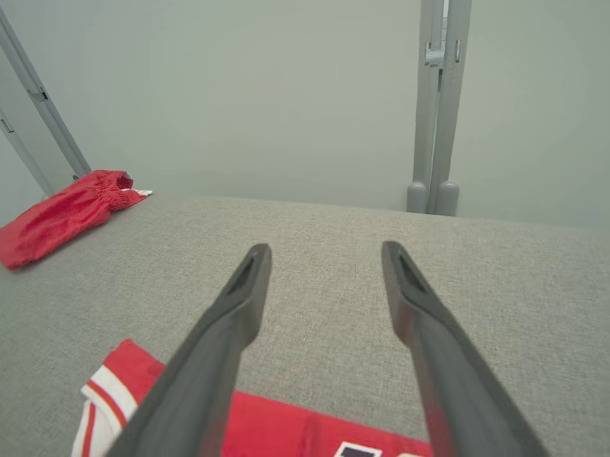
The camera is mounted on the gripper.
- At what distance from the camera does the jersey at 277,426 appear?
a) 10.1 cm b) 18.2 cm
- b
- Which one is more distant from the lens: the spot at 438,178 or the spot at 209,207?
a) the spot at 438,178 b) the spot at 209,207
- a
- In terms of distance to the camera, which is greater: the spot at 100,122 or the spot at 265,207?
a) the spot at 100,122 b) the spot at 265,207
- a
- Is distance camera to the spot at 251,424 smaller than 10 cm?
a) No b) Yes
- a
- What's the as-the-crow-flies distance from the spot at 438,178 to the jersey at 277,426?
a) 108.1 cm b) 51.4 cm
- b
